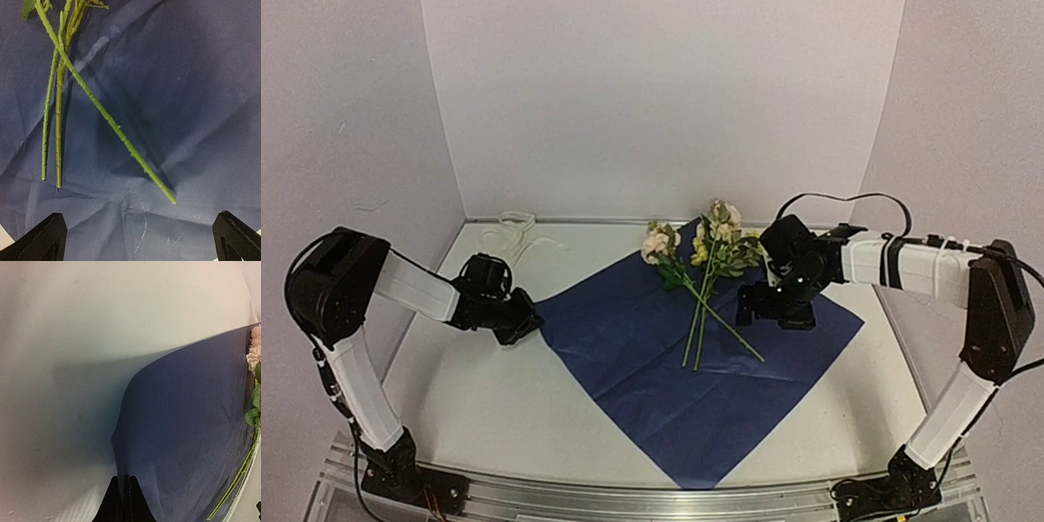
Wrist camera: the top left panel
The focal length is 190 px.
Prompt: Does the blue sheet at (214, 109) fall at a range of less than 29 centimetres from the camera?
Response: Yes.

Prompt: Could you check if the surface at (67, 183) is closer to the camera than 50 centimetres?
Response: Yes.

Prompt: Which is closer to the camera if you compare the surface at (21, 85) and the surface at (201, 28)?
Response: The surface at (201, 28).

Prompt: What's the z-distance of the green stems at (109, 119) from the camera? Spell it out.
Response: Eighteen centimetres.

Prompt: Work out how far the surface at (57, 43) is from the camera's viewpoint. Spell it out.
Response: Eighteen centimetres.

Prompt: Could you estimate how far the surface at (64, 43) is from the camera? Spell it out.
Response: Eighteen centimetres.

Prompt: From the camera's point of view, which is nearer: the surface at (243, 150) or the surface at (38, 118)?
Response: The surface at (243, 150).

